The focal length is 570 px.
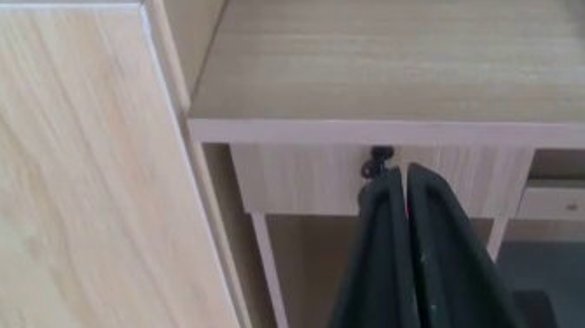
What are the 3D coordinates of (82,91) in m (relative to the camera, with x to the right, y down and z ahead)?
(-0.182, -0.061, 0.528)

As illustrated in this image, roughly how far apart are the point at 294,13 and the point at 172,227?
27.6 cm

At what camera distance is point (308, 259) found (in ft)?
3.601

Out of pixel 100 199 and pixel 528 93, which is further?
pixel 100 199

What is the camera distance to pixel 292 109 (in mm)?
543

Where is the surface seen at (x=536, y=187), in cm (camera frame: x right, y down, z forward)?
(26.1, 2.6, 58.3)

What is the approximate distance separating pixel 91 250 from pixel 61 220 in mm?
55

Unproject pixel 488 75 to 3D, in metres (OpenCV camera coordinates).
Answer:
(0.195, -0.086, 0.556)

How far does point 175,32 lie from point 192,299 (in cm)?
37.5

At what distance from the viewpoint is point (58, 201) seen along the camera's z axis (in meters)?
0.630

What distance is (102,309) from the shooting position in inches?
30.55

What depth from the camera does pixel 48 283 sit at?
2.427 feet

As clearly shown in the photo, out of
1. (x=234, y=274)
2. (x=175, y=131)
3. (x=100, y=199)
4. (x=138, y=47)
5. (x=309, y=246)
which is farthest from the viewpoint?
(x=309, y=246)

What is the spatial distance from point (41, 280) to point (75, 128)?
27.5 centimetres

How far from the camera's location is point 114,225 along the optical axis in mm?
654

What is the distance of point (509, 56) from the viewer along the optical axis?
1.887 feet

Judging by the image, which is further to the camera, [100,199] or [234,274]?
[234,274]

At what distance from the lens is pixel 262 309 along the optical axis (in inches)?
33.50

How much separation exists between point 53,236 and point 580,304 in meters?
1.005

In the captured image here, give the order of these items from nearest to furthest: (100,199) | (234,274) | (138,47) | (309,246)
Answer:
1. (138,47)
2. (100,199)
3. (234,274)
4. (309,246)

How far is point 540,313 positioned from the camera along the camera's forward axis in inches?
43.81

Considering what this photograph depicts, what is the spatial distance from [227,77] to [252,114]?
6.1 cm
